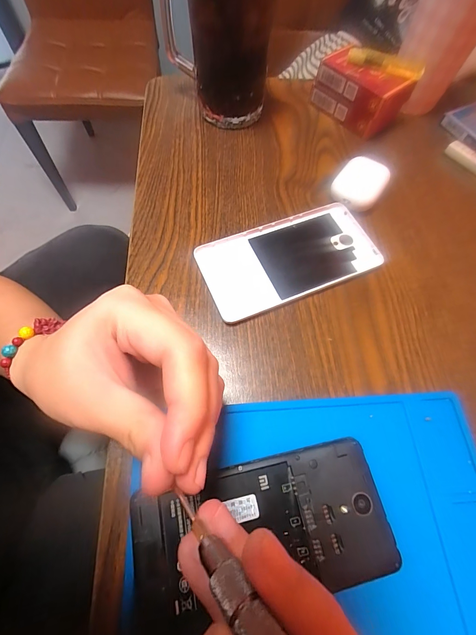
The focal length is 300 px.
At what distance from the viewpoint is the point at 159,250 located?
265 millimetres

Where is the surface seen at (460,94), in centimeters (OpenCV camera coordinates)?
(30.5, -30.6, 41.4)

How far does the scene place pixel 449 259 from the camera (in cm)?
27.6

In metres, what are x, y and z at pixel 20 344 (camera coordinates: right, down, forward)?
(-0.142, 0.018, 0.197)

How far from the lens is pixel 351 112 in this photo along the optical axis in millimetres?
331

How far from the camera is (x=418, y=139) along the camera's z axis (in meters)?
0.35

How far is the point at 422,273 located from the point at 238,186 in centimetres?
19.0

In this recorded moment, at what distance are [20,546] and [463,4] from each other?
0.73 m

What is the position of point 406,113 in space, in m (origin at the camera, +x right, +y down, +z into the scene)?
(0.198, -0.239, 0.354)

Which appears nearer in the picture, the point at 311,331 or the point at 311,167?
the point at 311,331

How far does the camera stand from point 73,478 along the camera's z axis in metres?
0.43

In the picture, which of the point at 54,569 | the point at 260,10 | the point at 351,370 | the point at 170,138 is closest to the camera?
the point at 351,370

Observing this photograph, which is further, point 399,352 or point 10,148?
point 10,148

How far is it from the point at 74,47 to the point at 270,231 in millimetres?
1173

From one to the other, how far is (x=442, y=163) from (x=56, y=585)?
0.68 metres

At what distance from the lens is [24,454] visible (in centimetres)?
38.3

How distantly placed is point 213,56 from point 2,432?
0.47m

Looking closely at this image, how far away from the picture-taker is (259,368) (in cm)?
22.5

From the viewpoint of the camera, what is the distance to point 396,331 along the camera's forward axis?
0.24m

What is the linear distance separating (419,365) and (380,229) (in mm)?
132

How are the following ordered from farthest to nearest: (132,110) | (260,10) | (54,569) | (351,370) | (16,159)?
(16,159) > (132,110) > (54,569) > (260,10) > (351,370)

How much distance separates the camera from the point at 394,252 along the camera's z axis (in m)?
0.28

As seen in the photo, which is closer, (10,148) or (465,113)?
(465,113)
